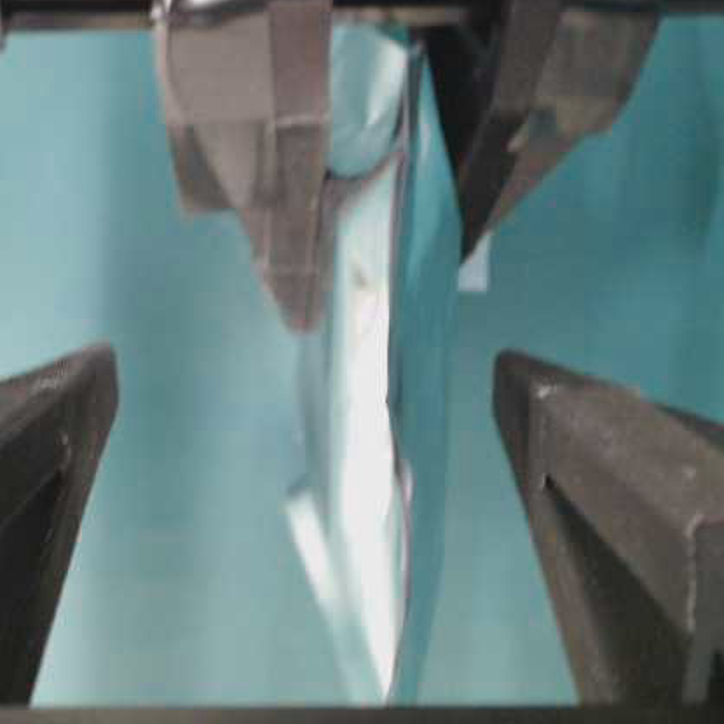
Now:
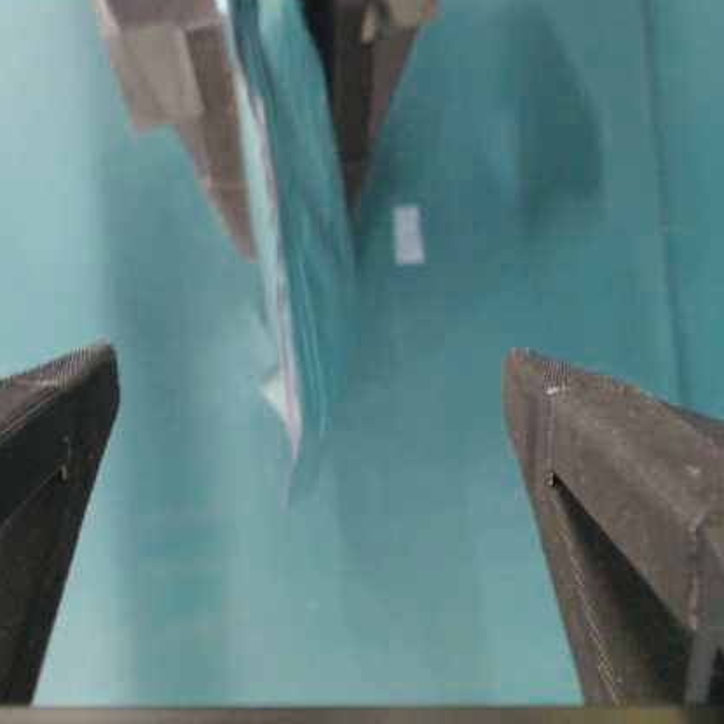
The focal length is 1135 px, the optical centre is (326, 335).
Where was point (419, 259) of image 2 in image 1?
[481, 287]
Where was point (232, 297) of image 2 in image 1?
[257, 306]
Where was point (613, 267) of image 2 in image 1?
[697, 324]
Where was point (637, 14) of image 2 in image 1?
out of view
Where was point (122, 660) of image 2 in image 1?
[87, 669]
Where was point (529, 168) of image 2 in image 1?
[629, 198]
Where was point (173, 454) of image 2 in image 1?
[167, 469]
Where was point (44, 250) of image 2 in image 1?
[38, 224]
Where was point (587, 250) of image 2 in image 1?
[673, 301]
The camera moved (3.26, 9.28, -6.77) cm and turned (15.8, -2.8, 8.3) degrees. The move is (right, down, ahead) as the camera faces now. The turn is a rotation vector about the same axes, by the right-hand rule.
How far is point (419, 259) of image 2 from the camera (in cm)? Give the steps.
In image 1: (481, 287)
Lens distortion: small
Without the rotation = (481, 287) rotated by (-15.8, 2.8, -8.3) degrees = (557, 578)
Disparity in y = 578 − 259 = 319 px
Pixels from centre = 578 − 335 = 243 px
Depth = (focal length × move down − pixels from centre × move ahead) ÷ disparity = (1135 × 9.28 − 243 × (-6.77)) ÷ 319 = (10532.8 − (-1645.11)) ÷ 319 = 12177.91 ÷ 319 = 38.2 cm
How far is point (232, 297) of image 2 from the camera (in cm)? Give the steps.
In image 1: (257, 306)
Lens distortion: small
Without the rotation = (257, 306) rotated by (-15.8, 2.8, -8.3) degrees = (331, 630)
Disparity in y = 630 − 297 = 333 px
Pixels from centre = 630 − 335 = 295 px
Depth = (focal length × move down − pixels from centre × move ahead) ÷ disparity = (1135 × 9.28 − 295 × (-6.77)) ÷ 333 = (10532.8 − (-1997.15)) ÷ 333 = 12529.95 ÷ 333 = 37.6 cm
